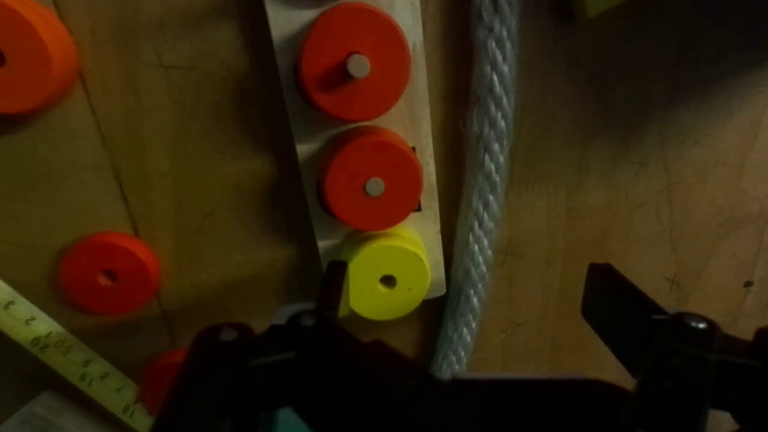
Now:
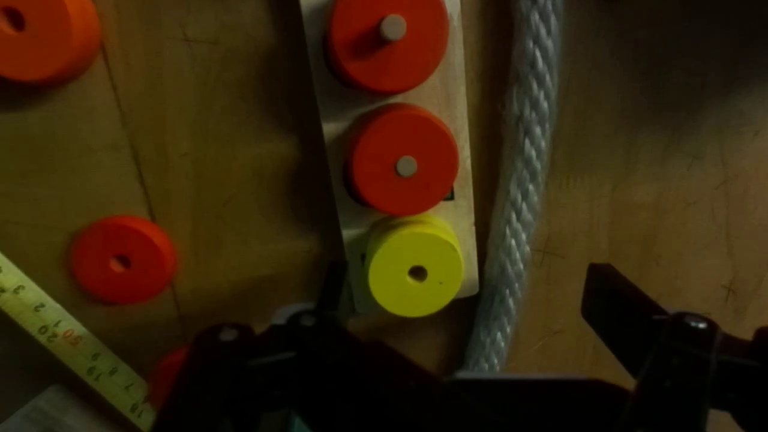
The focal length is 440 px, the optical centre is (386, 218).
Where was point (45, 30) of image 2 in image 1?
[25, 66]
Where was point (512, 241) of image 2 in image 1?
[475, 246]
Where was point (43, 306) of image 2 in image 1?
[34, 319]
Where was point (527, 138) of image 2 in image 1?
[486, 154]
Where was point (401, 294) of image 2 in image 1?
[373, 300]
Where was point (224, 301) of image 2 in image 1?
[208, 307]
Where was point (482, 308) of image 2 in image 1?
[449, 307]
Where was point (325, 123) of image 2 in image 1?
[298, 144]
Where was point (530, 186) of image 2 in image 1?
[491, 197]
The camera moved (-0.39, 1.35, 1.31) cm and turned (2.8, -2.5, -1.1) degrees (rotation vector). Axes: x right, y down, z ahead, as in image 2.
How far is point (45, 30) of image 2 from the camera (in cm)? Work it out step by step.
Same point in image 1: (25, 66)
Lens distortion: small
Corrected for the turn = (25, 66) rotated by (-2.8, 2.5, 1.1) degrees = (64, 88)
Parallax in y = 88 - 30 = 58 px
Pixels from centre = 88 - 218 = -130 px
Depth = (focal length * move down - pixels from centre * move ahead) / parallax = (440 * 1.35 - (-130) * 1.31) / 58 = (594 - (-170.3)) / 58 = 764.3 / 58 = 13.2 cm
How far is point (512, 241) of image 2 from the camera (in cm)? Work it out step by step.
Same point in image 1: (475, 246)
Lens distortion: small
Corrected for the turn = (475, 246) rotated by (-2.8, 2.5, 1.1) degrees = (495, 270)
Parallax in y = 270 - 241 = 29 px
Pixels from centre = 270 - 218 = 52 px
Depth = (focal length * move down - pixels from centre * move ahead) / parallax = (440 * 1.35 - 52 * 1.31) / 29 = (594 - 68.12) / 29 = 525.88 / 29 = 18.1 cm
